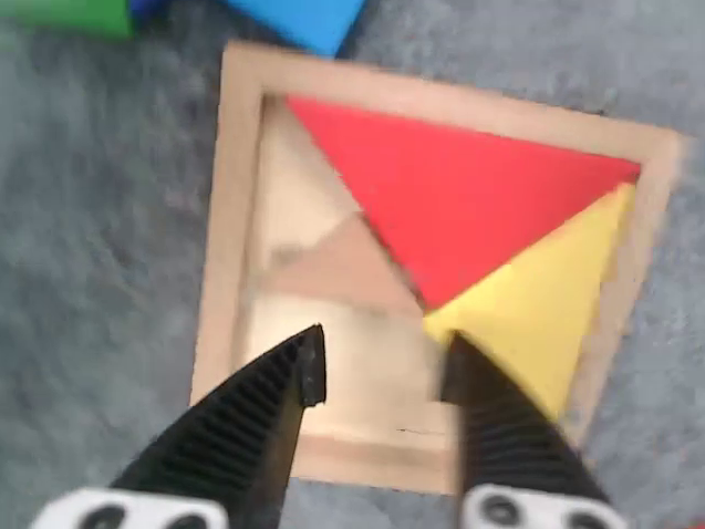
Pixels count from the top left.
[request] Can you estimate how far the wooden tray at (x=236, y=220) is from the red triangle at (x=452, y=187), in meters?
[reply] 0.057 meters
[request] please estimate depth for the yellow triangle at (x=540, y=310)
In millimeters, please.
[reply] 143 millimeters
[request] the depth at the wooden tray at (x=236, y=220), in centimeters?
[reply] 12.9 centimeters
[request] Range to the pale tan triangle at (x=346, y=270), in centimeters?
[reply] 13.5 centimeters
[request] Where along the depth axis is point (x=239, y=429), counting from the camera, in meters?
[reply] 0.092 meters
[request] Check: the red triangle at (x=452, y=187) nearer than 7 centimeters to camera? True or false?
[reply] false
